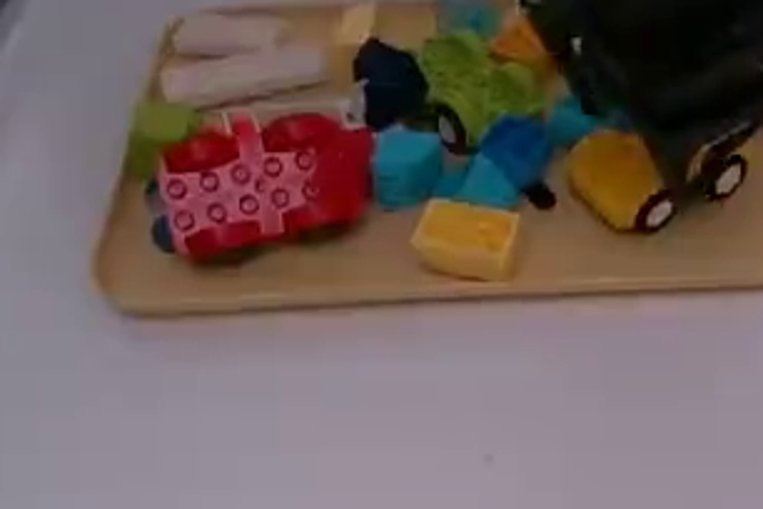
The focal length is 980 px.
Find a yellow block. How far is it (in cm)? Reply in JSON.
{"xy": [467, 243], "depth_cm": 48.3}
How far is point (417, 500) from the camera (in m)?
0.41
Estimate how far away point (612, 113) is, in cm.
52.8
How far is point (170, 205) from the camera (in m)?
0.48
